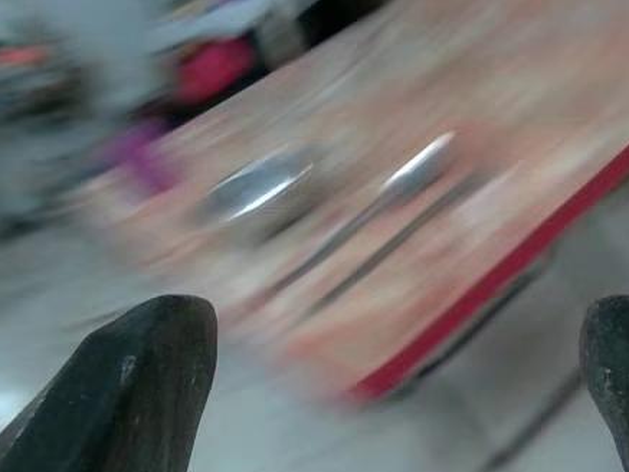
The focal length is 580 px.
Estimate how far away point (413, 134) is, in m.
0.548
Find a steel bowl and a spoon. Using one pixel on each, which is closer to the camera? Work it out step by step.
Steel bowl: at (275, 189), depth ~ 53.2 cm
Spoon: at (425, 167), depth ~ 45.8 cm
Compare the depths: 45.8 < 53.2
Answer: spoon
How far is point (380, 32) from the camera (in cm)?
99.0
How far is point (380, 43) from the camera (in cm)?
92.3
